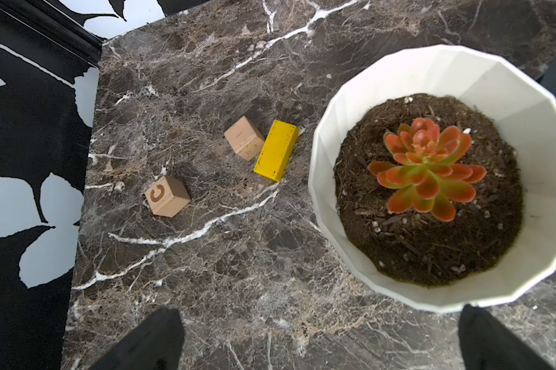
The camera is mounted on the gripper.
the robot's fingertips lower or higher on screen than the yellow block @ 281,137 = lower
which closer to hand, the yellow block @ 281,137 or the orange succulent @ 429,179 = orange succulent
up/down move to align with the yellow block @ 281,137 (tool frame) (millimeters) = down by 34
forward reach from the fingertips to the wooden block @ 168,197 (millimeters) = 195
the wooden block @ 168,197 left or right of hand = left
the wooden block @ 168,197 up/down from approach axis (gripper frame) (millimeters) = down by 88
